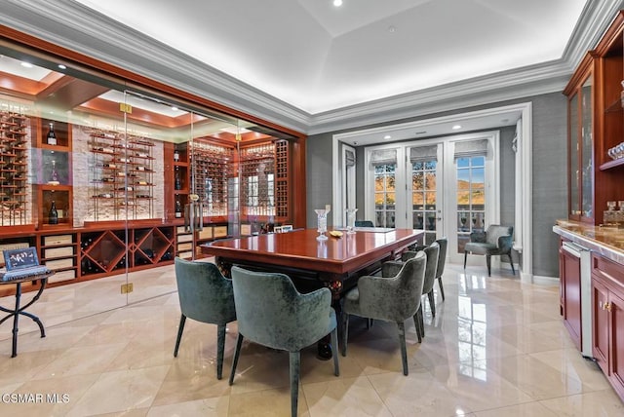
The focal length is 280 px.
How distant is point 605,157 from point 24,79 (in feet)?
22.0

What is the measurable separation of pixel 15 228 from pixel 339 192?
4898 millimetres

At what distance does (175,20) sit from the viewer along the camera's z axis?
289cm

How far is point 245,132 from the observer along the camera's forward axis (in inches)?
203

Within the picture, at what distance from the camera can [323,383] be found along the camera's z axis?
5.72 feet

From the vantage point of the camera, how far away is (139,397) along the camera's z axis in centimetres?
164

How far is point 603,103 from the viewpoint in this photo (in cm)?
255

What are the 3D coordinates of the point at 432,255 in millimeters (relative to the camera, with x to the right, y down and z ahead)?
(985, 387, 2320)

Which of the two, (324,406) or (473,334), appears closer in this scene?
(324,406)

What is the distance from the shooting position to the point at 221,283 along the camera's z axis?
1.83 m

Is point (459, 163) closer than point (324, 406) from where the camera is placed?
No

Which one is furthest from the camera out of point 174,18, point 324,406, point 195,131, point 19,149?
point 195,131

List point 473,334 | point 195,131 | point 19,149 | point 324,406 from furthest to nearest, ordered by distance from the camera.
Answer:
1. point 195,131
2. point 19,149
3. point 473,334
4. point 324,406

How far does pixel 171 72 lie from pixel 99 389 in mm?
3103

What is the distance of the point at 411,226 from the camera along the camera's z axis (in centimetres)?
578

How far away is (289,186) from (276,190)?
0.31 meters

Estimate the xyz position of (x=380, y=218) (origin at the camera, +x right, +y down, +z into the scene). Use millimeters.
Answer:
(1507, 224, 6219)

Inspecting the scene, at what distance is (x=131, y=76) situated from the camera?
3080 millimetres

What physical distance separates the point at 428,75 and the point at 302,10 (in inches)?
83.6

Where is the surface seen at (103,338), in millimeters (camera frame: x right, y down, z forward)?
(-1783, 1115, 2430)

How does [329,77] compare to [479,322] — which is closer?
[479,322]

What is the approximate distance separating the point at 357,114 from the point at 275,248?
3.58m

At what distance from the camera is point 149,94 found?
3.40 m
